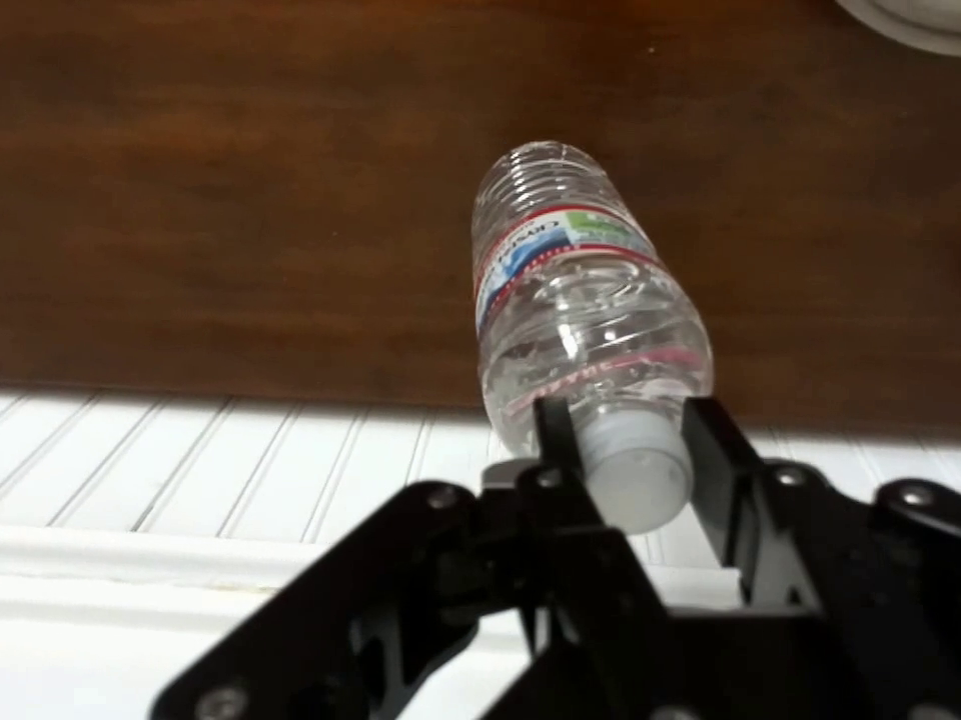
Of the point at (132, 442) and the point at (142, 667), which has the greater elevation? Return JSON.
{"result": "point at (142, 667)"}

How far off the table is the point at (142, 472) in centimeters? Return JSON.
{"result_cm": 5.9}

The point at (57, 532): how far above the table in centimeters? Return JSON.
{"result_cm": 10.8}

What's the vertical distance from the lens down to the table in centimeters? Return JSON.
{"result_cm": 36.7}

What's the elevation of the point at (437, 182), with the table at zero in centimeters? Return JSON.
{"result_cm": 0.0}

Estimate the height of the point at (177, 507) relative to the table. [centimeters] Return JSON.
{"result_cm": 8.4}

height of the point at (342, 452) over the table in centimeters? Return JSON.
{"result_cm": 3.1}

